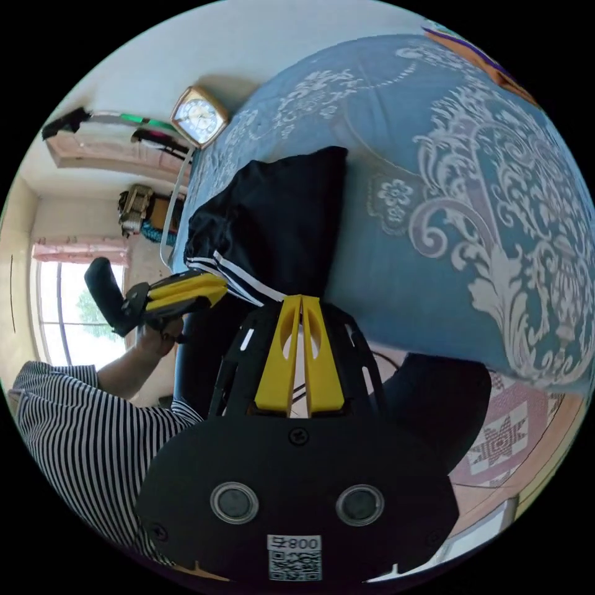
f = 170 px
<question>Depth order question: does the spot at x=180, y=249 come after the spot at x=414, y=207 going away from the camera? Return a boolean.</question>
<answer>true</answer>
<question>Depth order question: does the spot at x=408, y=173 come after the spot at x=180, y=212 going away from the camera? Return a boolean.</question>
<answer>false</answer>
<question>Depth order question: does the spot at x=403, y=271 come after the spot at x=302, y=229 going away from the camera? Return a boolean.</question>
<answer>false</answer>
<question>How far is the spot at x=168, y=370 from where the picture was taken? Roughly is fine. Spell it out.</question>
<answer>three hundred nine centimetres</answer>
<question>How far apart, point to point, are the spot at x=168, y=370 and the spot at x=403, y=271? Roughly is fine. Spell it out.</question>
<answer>four hundred fifty-one centimetres</answer>
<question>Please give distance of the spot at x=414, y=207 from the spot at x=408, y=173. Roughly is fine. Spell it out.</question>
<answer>six centimetres</answer>
